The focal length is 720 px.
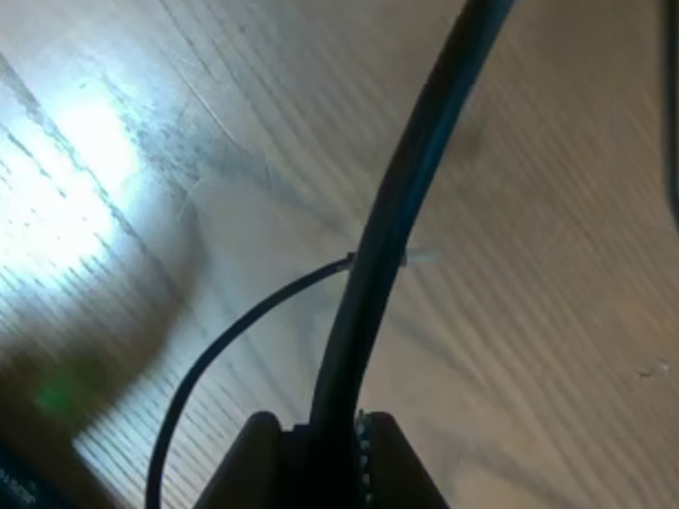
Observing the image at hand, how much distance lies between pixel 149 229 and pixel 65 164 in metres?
0.047

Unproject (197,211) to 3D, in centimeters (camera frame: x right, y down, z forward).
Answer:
(-6.5, -2.0, 32.8)

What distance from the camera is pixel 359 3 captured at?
29.7 cm

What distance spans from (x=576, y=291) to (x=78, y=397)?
0.249 metres

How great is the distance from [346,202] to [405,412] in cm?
11.4

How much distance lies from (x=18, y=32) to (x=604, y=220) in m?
0.274

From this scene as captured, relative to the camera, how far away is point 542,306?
34.8 cm

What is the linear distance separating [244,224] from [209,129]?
4.7 cm

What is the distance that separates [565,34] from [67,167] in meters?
0.227

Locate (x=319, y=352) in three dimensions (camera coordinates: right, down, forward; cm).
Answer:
(-1.0, 4.7, 35.4)

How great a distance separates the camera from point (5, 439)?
369mm

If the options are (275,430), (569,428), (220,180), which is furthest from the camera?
(569,428)

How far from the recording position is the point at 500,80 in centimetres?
30.9

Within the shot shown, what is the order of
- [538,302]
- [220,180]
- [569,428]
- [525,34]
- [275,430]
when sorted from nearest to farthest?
[275,430] < [525,34] < [220,180] < [538,302] < [569,428]

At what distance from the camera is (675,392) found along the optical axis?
0.365 meters

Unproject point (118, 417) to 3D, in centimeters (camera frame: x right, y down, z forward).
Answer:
(-11.1, 8.1, 36.5)

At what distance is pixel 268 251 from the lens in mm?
335

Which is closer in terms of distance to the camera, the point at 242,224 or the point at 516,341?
the point at 242,224

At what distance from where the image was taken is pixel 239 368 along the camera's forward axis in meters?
0.357

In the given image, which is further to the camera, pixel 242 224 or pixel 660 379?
pixel 660 379

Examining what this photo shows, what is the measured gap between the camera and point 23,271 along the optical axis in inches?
13.26

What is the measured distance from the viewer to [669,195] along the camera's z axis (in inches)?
12.96

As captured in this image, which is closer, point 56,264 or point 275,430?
point 275,430
